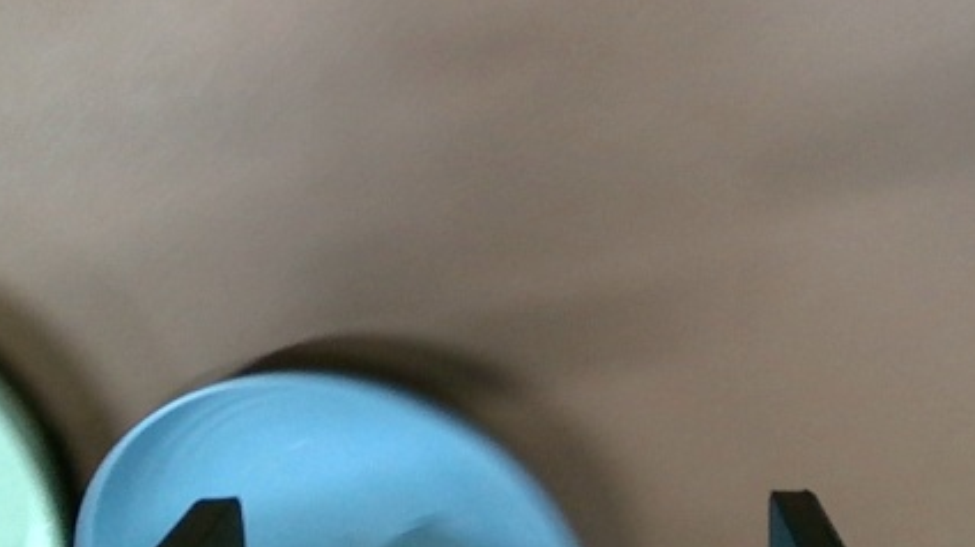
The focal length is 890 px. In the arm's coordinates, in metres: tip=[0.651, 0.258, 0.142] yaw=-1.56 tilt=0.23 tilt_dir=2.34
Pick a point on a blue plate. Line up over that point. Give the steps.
Blue plate: at (350, 476)
Spot straight below the gripper: (601, 250)
Offset right in the image ~ -0.092 m
Offset up in the image ~ -0.089 m
Image right, in the arm's axes = (cos(yaw), sin(yaw)) = (cos(-1.56), sin(-1.56)) = (0.011, -1.000)
Image up, in the arm's axes = (-sin(yaw), cos(yaw)) = (1.000, 0.011)
Move = offset right * image right + offset up * image up = -0.092 * (0.011, -1.000) + (-0.089) * (1.000, 0.011) = (-0.090, 0.091) m
Goal = tip + move = (0.651, 0.258) + (-0.090, 0.091) = (0.561, 0.349) m
Distance to move = sqrt((-0.090)**2 + 0.091**2) = 0.128 m
Already lined up (within 0.02 m)? 0.128 >= 0.02, so no
